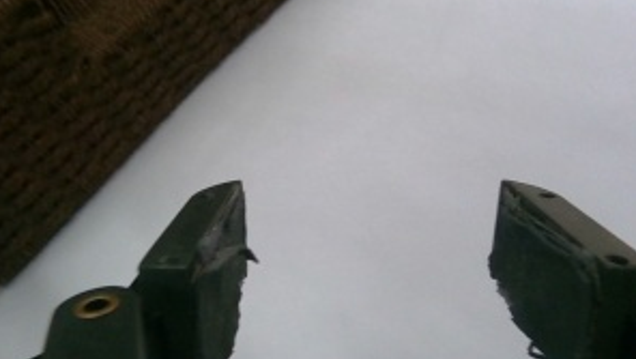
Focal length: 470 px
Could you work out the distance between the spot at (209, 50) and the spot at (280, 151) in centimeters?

11.3 cm

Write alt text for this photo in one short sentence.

A dark two-fingered gripper hovers over a plain white surface, with a brown woven-looking object in the upper left corner.

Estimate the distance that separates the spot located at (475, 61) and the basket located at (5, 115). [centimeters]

26.7 cm

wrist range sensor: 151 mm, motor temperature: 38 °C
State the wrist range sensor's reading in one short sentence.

The wrist range sensor reads 151 mm.

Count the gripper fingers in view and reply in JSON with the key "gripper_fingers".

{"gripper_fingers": 2}

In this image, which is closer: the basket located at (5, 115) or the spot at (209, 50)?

The basket located at (5, 115)

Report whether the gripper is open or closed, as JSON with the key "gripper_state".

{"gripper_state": "open"}

